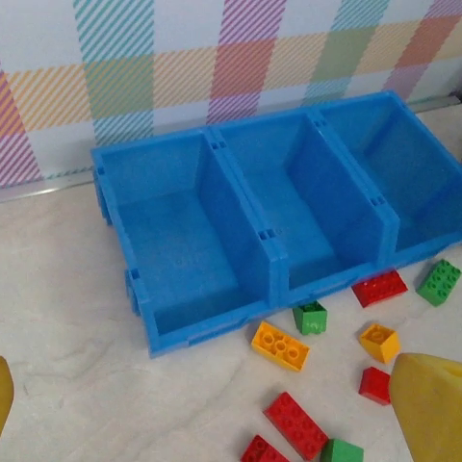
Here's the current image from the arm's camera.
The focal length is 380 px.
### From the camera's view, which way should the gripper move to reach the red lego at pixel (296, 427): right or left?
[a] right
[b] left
a

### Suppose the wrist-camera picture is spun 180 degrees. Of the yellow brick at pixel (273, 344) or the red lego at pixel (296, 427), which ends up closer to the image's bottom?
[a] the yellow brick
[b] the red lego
a

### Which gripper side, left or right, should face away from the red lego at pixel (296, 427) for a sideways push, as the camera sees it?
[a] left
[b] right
a

